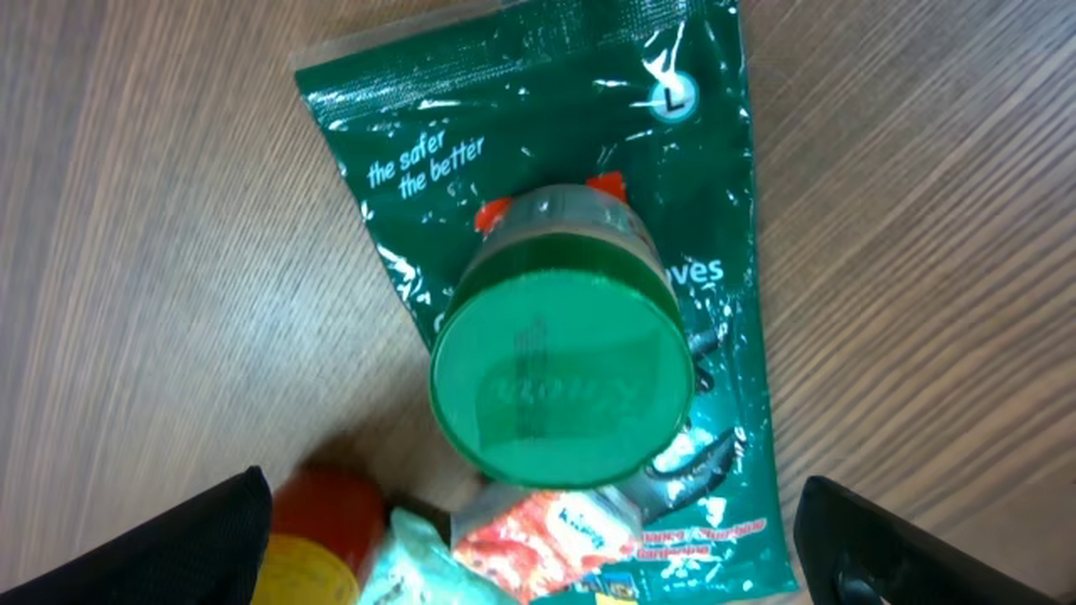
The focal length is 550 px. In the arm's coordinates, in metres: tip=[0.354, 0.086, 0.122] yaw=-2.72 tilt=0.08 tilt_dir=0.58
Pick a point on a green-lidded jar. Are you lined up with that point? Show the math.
Green-lidded jar: pixel (560, 370)
Going straight down, the gripper lands at: (547, 373)
Offset right in the image ~ 0.003 m
Offset up in the image ~ 0.001 m
Image right, in the arm's axes = (cos(yaw), sin(yaw)) = (cos(-2.72), sin(-2.72)) = (-0.912, -0.409)
Image up, in the arm's axes = (-sin(yaw), cos(yaw)) = (0.409, -0.912)
Move = offset right * image right + offset up * image up = 0.003 * (-0.912, -0.409) + 0.001 * (0.409, -0.912) = (-0.002, -0.002) m
Goal = tip + move = (0.354, 0.086) + (-0.002, -0.002) = (0.352, 0.084) m
Distance to move = sqrt((-0.002)**2 + (-0.002)**2) = 0.003 m
Lined up (within 0.02 m)? 0.003 < 0.02, so yes
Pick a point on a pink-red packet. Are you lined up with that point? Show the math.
Pink-red packet: pixel (572, 541)
Going straight down, the gripper lands at: (547, 373)
Offset right in the image ~ 0.010 m
Offset up in the image ~ -0.120 m
Image right, in the arm's axes = (cos(yaw), sin(yaw)) = (cos(-2.72), sin(-2.72)) = (-0.912, -0.409)
Image up, in the arm's axes = (-sin(yaw), cos(yaw)) = (0.409, -0.912)
Move = offset right * image right + offset up * image up = 0.010 * (-0.912, -0.409) + (-0.120) * (0.409, -0.912) = (-0.058, 0.105) m
Goal = tip + move = (0.354, 0.086) + (-0.058, 0.105) = (0.296, 0.191) m
Distance to move = sqrt((-0.058)**2 + 0.105**2) = 0.120 m
Lined up (within 0.02 m)? 0.120 >= 0.02, so no
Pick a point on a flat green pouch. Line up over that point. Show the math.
Flat green pouch: pixel (706, 185)
Going straight down, the gripper lands at: (547, 373)
Offset right in the image ~ 0.050 m
Offset up in the image ~ 0.028 m
Image right, in the arm's axes = (cos(yaw), sin(yaw)) = (cos(-2.72), sin(-2.72)) = (-0.912, -0.409)
Image up, in the arm's axes = (-sin(yaw), cos(yaw)) = (0.409, -0.912)
Move = offset right * image right + offset up * image up = 0.050 * (-0.912, -0.409) + 0.028 * (0.409, -0.912) = (-0.034, -0.046) m
Goal = tip + move = (0.354, 0.086) + (-0.034, -0.046) = (0.320, 0.040) m
Distance to move = sqrt((-0.034)**2 + (-0.046)**2) = 0.057 m
Already lined up (within 0.02 m)? 0.057 >= 0.02, so no
